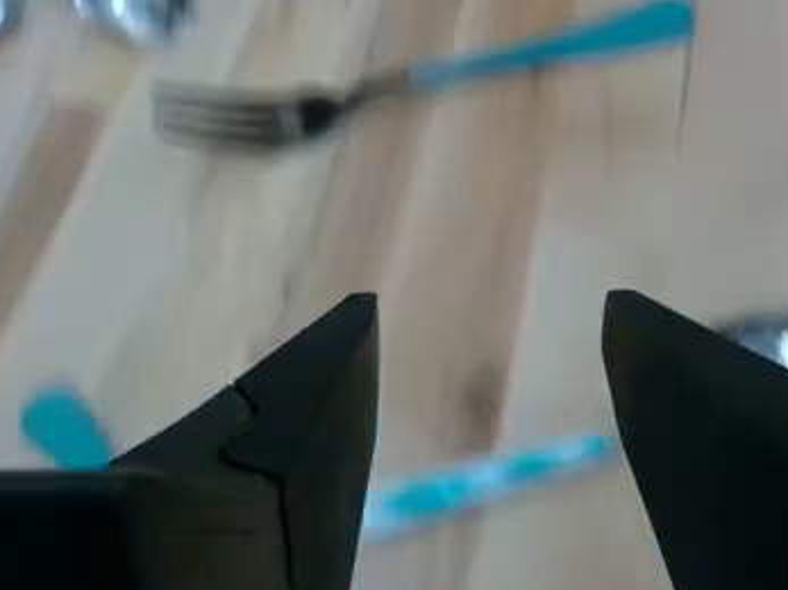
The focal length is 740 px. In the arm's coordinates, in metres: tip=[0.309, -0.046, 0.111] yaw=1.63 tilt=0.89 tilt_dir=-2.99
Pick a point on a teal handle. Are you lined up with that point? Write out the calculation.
Teal handle: at (491, 477)
Going straight down, the gripper lands at: (508, 472)
Offset right in the image ≈ -0.005 m
Offset up in the image ≈ -0.002 m
Image right, in the arm's axes = (cos(yaw), sin(yaw)) = (cos(1.63), sin(1.63)) = (-0.059, 0.998)
Image up, in the arm's axes = (-sin(yaw), cos(yaw)) = (-0.998, -0.059)
Move = offset right * image right + offset up * image up = -0.005 * (-0.059, 0.998) + (-0.002) * (-0.998, -0.059) = (0.002, -0.005) m
New position = tip + move = (0.309, -0.046) + (0.002, -0.005) = (0.311, -0.051) m
Distance to move = sqrt(0.002^2 + (-0.005)^2) = 0.005 m
Lined up (within 0.02 m)? 0.005 < 0.02, so yes
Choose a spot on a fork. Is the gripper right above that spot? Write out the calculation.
Fork: at (371, 94)
Going straight down, the gripper lands at: (508, 472)
Offset right in the image ≈ -0.045 m
Offset up in the image ≈ 0.140 m
Image right, in the arm's axes = (cos(yaw), sin(yaw)) = (cos(1.63), sin(1.63)) = (-0.059, 0.998)
Image up, in the arm's axes = (-sin(yaw), cos(yaw)) = (-0.998, -0.059)
Move = offset right * image right + offset up * image up = -0.045 * (-0.059, 0.998) + 0.140 * (-0.998, -0.059) = (-0.137, -0.053) m
New position = tip + move = (0.309, -0.046) + (-0.137, -0.053) = (0.172, -0.099) m
Distance to move = sqrt((-0.137)^2 + (-0.053)^2) = 0.147 m
Lined up (within 0.02 m)? 0.147 >= 0.02, so no
